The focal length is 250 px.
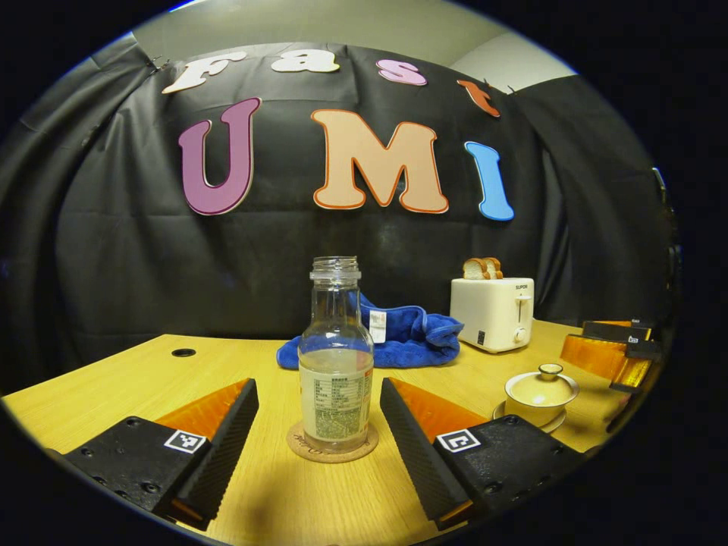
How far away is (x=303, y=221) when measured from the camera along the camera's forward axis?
510mm

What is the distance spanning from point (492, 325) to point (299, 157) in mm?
577

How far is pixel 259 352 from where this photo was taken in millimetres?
440

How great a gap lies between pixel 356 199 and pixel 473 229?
33.3 centimetres

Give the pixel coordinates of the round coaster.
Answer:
(331, 450)

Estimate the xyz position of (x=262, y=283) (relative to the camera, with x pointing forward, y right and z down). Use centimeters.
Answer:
(50.2, -22.5, 2.5)

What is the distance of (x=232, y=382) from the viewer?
29.6 cm

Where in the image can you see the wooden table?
[85,387]

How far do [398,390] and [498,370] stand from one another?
0.307 m

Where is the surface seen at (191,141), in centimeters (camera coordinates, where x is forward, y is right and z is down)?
(43.0, -43.1, -41.1)

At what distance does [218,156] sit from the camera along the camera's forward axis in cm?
44.7

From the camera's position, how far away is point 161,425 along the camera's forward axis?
0.177ft

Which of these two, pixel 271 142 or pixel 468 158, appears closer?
pixel 271 142

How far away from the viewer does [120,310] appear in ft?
1.312

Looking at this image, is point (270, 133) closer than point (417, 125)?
Yes

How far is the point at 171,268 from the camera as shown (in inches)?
17.62

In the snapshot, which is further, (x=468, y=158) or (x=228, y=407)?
(x=468, y=158)

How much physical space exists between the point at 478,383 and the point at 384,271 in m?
0.348

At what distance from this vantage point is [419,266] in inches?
22.85
